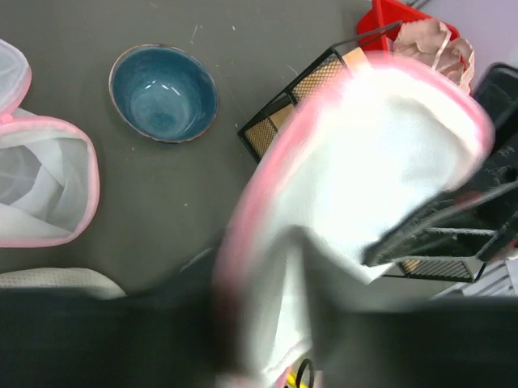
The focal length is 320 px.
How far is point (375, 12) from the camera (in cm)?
65.1
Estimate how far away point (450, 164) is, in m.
0.145
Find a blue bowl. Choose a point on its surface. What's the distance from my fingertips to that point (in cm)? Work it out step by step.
Where the fingertips would meet: pixel (265, 235), depth ≈ 14.9 cm
Blue bowl: pixel (163, 90), depth ≈ 46.7 cm
Ahead = object depth - fingertip depth = 46.7 - 14.9 = 31.8 cm
Right of the fingertips ≈ -14.9 cm
Down from the fingertips ≈ -17.3 cm
Total distance = sqrt(ahead^2 + right^2 + down^2) = sqrt(31.8^2 + (-14.9)^2 + (-17.3)^2) = 39.1 cm
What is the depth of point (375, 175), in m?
0.138
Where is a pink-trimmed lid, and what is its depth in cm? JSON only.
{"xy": [14, 69], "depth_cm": 35.9}
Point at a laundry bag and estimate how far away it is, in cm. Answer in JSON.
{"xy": [49, 171], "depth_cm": 35.7}
